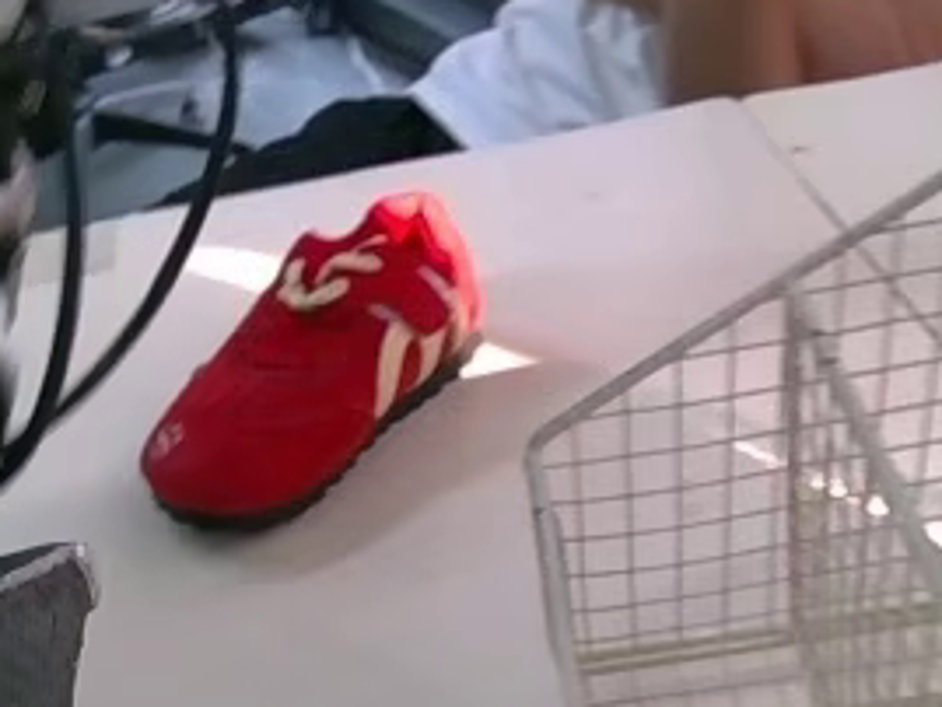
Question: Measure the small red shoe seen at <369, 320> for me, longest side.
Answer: 154 mm

